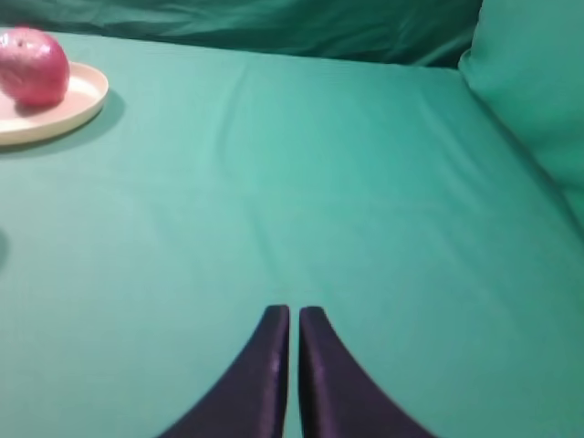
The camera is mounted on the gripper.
Given the plate near [74, 104] and the spot at [88, 359], return the one farther from the camera.
A) the plate near [74, 104]
B) the spot at [88, 359]
A) the plate near [74, 104]
Guess how far the spot at [297, 403] is from the lens.
A) 10.5 in
B) 15.4 in
C) 4.8 in
D) 7.1 in
A) 10.5 in
How far is the spot at [358, 218] from the plate near [74, 104]?
A) 13.7 in
B) 26.9 in
C) 53.0 in
A) 13.7 in
Tell me the distance from the viewpoint to the spot at [555, 184].
A) 18.0 in
B) 8.0 in
C) 5.3 in
D) 12.0 in
A) 18.0 in
